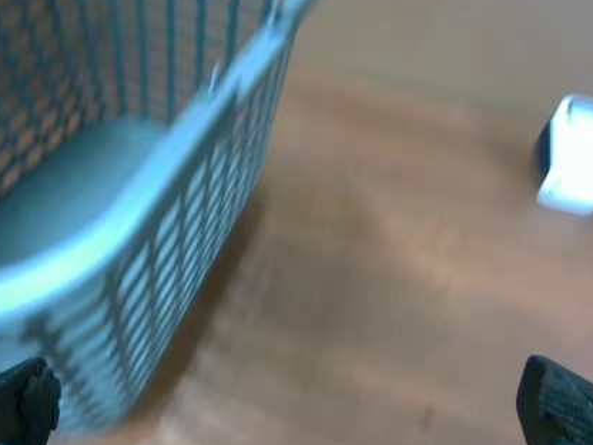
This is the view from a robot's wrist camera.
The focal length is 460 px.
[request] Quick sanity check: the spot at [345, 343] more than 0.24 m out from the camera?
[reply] yes
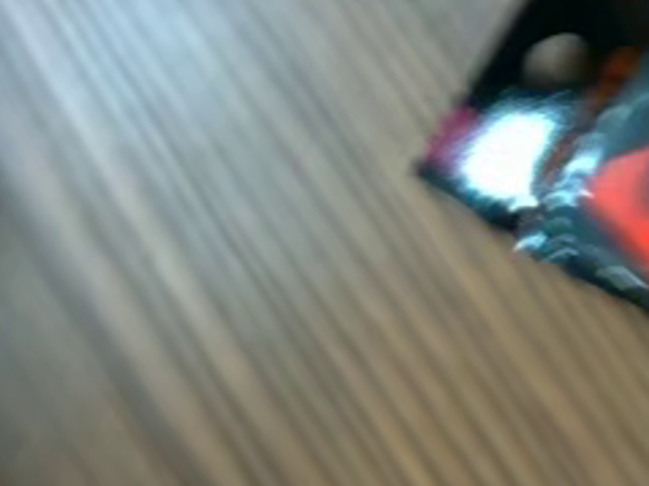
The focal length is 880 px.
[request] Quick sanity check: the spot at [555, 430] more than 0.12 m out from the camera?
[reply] yes
